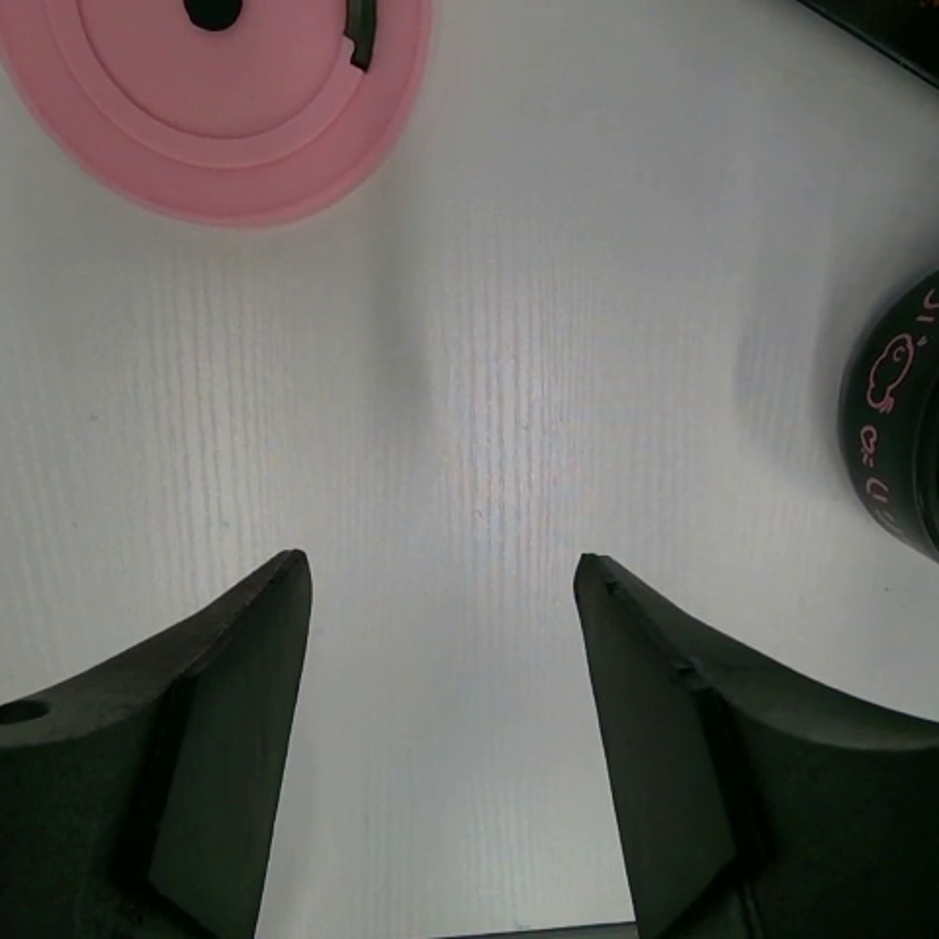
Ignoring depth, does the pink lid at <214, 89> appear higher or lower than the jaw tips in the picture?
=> higher
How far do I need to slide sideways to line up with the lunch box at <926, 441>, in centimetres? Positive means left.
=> -14.7
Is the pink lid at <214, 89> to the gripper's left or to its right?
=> left
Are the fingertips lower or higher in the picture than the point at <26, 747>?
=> higher
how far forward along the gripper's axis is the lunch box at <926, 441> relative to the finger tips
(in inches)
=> 3.2
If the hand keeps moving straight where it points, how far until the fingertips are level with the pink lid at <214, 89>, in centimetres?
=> 14.3
